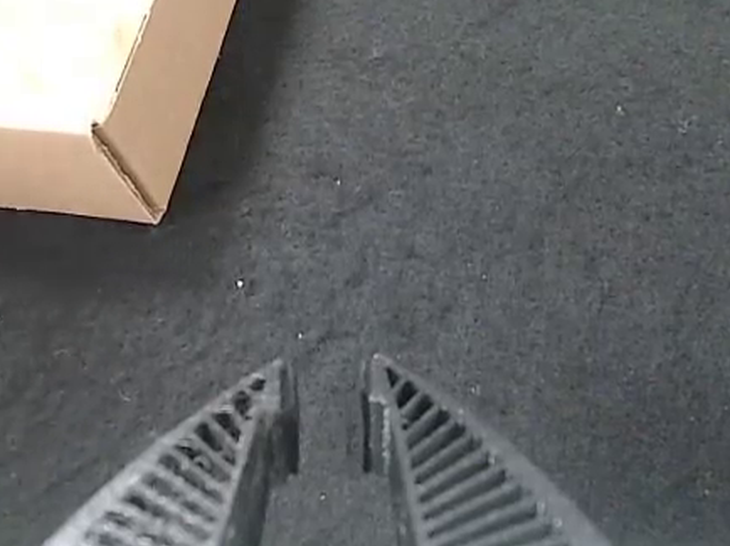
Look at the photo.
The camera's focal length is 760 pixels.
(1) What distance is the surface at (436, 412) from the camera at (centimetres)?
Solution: 11.7 centimetres.
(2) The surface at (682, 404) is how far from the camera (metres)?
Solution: 0.201 metres.
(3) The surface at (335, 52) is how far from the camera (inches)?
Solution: 10.9 inches.
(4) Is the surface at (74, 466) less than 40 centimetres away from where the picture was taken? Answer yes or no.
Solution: Yes.
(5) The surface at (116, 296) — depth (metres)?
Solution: 0.244 metres.
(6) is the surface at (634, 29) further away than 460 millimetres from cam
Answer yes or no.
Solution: No.
